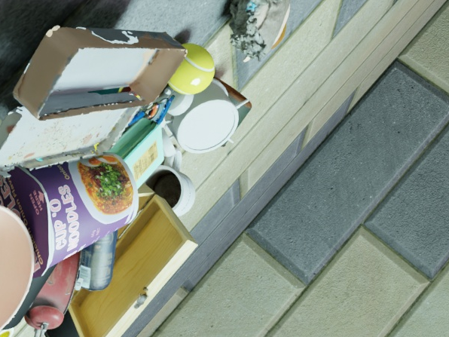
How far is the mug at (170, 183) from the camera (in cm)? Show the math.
Opposite edges: (156, 168), (193, 204)
Real size ≈ 8.9 cm
Size in the image = √((193 − 156)² + (204 − 168)²) = 52 px
Focal length ≈ 690 px
Distance from the camera = focal length × real size / size in the image = 690 × 8.9 / 52 = 118.1 cm
